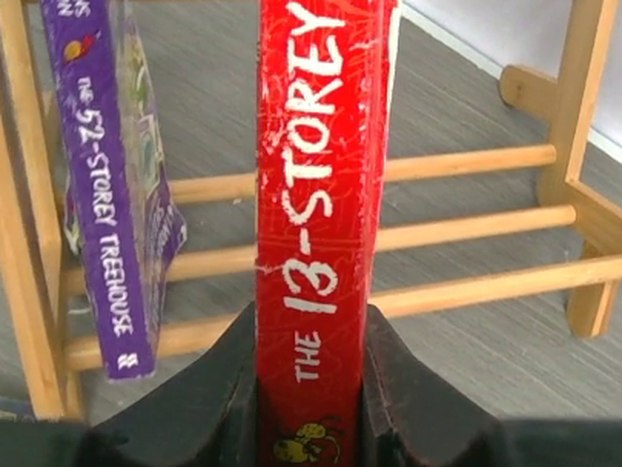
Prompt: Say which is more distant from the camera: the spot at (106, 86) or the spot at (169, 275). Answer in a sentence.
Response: The spot at (169, 275) is the more distant one.

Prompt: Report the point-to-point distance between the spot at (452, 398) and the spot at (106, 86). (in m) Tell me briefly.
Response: Best guess: 0.181 m.

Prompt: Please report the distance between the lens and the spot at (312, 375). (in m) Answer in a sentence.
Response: I'd estimate 0.097 m.

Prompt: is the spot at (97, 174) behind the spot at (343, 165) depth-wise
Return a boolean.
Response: true

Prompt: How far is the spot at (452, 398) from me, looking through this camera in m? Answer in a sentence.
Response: The spot at (452, 398) sits about 0.089 m away.

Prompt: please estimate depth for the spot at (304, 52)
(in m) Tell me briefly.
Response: About 0.084 m from the camera.

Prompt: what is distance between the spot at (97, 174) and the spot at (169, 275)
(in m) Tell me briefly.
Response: Roughly 0.147 m in a straight line.

